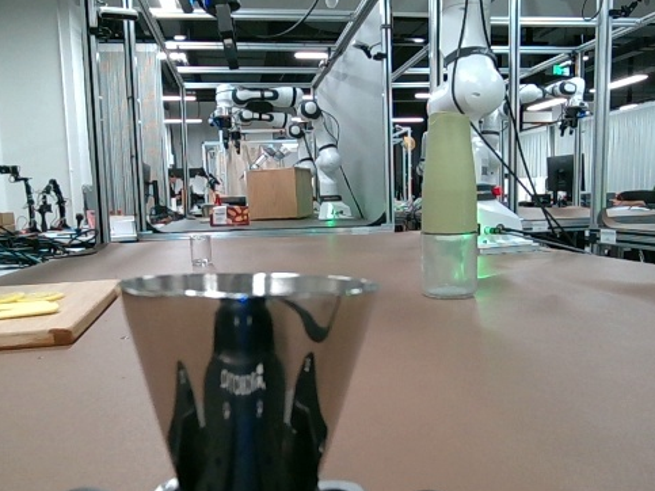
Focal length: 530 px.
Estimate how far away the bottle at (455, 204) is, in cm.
65.0
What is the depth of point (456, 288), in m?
0.669
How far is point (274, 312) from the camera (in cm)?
8.2
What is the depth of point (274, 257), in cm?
125.0
